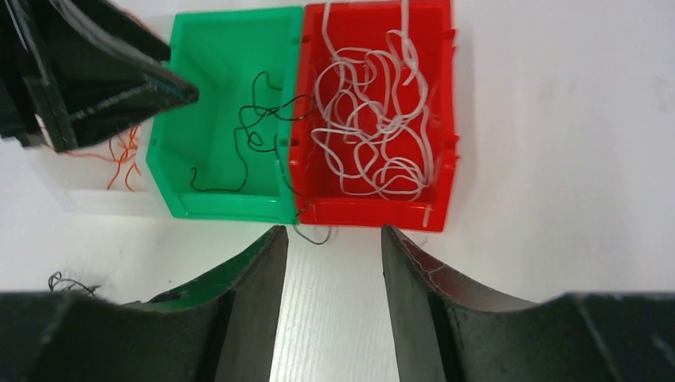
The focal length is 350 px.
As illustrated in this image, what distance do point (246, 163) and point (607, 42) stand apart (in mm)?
363

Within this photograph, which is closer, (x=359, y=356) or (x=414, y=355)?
(x=414, y=355)

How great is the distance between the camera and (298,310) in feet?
1.016

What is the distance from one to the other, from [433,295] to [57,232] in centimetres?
43.8

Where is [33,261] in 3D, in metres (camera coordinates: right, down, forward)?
(-0.325, 0.074, 0.367)

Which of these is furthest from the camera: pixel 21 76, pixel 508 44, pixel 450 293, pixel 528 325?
pixel 508 44

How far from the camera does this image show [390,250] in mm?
130

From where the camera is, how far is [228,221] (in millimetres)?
340

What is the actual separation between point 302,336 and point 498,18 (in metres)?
0.360

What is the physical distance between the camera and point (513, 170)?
30.6cm

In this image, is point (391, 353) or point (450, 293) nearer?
point (450, 293)

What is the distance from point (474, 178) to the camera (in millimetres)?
311

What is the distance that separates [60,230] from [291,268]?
26.4cm

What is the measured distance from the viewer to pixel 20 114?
0.158 meters

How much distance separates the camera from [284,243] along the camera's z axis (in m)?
0.143

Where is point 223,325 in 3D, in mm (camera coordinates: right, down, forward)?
(-23, 27, 69)

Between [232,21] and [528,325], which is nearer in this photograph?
[528,325]

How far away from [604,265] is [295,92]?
0.286 metres

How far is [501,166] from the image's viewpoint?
0.309 m

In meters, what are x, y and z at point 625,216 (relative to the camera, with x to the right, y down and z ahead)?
(0.240, 0.020, 0.283)

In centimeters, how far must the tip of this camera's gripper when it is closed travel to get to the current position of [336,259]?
17.1

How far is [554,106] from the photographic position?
31.3 cm

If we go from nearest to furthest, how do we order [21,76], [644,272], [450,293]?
[450,293] < [21,76] < [644,272]

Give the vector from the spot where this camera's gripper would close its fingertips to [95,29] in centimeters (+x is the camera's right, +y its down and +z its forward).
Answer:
(-10.6, -9.0, 0.3)

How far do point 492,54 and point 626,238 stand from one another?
200 millimetres

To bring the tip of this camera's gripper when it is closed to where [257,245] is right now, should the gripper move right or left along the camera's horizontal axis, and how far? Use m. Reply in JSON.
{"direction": "left", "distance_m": 0.025}

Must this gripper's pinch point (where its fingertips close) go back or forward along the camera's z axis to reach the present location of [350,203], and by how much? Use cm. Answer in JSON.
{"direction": "forward", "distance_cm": 12.5}
